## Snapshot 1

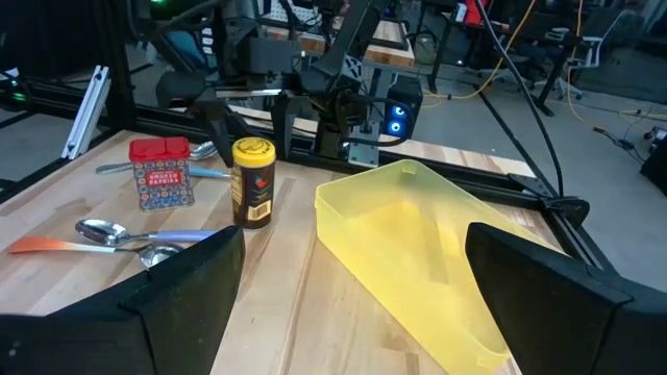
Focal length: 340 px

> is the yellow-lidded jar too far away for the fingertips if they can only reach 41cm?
No
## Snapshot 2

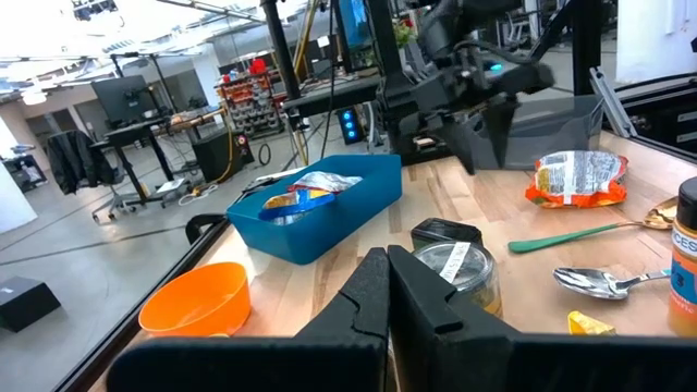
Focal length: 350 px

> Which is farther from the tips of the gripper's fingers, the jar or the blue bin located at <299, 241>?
The blue bin
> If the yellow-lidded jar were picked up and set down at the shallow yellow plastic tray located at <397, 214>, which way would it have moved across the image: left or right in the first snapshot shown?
Right
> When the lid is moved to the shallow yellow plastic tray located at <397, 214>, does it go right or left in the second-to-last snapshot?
Right
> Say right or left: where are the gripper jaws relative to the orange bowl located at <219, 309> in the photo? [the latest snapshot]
Right
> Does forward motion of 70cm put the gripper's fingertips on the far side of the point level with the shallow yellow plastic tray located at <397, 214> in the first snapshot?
Yes
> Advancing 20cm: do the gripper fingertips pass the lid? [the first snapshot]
No
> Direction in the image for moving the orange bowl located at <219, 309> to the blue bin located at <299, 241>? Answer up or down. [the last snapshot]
Up
